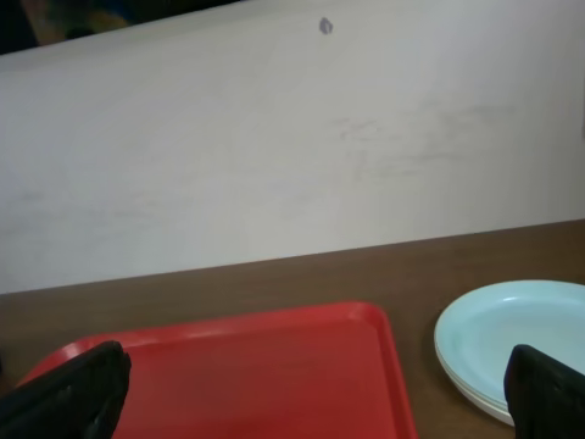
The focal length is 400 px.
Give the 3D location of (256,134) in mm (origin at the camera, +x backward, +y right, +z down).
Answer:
(-595, -53, -127)

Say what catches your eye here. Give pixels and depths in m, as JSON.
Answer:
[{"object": "white wall", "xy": [294, 146], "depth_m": 0.594}]

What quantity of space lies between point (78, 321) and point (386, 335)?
45.7 cm

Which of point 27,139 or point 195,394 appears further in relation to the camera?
point 27,139

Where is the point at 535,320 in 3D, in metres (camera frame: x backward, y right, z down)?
(-0.376, 0.241, 0.100)

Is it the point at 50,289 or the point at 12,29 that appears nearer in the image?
the point at 12,29

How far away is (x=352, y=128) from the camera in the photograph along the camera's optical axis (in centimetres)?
57.4

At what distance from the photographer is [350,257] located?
0.610 meters

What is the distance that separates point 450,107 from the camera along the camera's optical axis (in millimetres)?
548

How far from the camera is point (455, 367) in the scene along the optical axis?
32.2 cm

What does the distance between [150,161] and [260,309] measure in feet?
0.967

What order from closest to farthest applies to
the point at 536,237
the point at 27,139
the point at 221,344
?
the point at 221,344 → the point at 536,237 → the point at 27,139

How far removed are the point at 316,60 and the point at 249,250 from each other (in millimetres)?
315

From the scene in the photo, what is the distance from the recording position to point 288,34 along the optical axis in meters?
0.541

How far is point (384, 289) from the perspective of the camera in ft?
1.666

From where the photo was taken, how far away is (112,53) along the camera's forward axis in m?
0.579

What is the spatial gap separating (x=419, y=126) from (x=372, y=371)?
35.4 centimetres

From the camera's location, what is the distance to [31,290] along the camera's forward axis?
0.746 m
